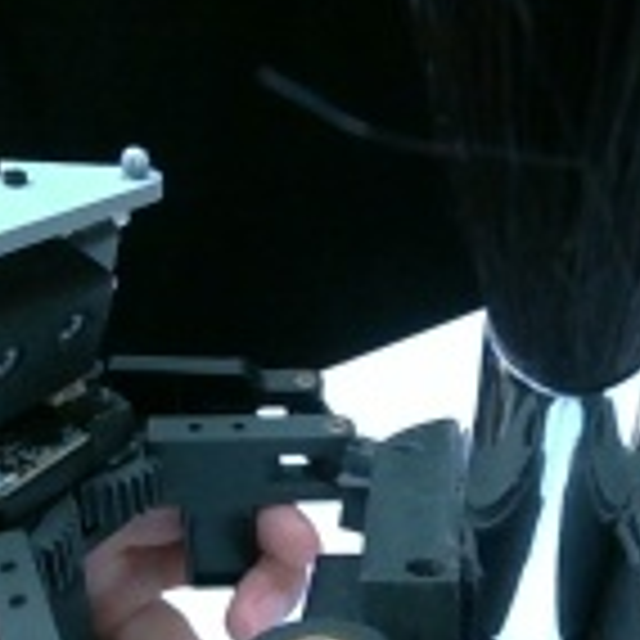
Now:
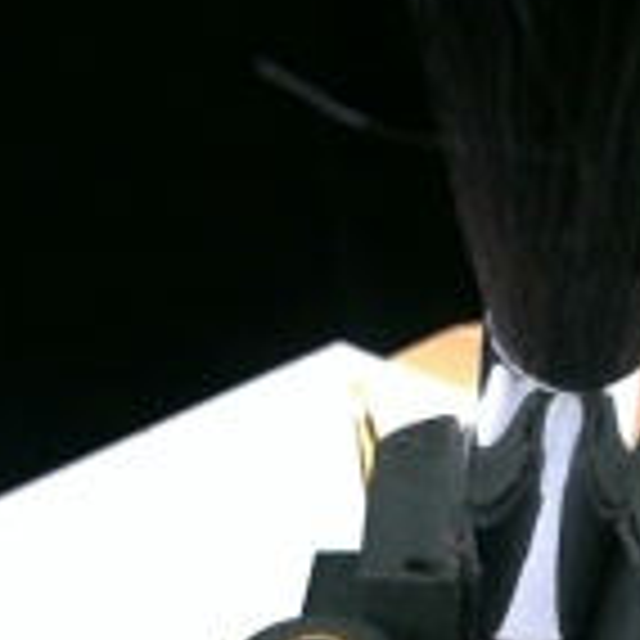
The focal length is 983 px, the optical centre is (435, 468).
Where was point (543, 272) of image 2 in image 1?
on the gripper
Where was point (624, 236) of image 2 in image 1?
on the gripper
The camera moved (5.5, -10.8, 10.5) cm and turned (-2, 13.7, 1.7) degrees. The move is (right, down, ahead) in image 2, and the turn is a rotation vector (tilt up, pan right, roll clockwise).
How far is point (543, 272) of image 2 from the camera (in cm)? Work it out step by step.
Same point in image 1: it moves with the camera, so can't triangulate
Depth by eye: about 7.0 cm
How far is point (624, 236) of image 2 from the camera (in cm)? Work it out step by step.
Same point in image 1: it moves with the camera, so can't triangulate
Depth by eye: about 6.7 cm
